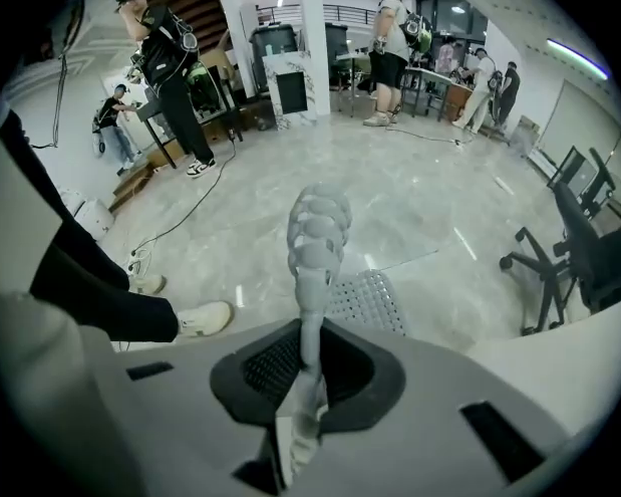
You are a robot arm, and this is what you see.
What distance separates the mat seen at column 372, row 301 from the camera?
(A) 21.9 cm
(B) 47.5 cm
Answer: B
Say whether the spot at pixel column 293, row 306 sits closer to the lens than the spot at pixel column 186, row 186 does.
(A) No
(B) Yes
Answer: B
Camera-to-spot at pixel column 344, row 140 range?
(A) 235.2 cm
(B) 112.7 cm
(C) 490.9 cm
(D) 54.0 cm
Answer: B
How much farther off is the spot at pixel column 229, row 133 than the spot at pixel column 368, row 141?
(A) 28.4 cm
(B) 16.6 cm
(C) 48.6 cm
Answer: C
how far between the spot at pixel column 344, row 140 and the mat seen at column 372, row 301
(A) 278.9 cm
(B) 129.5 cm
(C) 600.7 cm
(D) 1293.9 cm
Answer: B
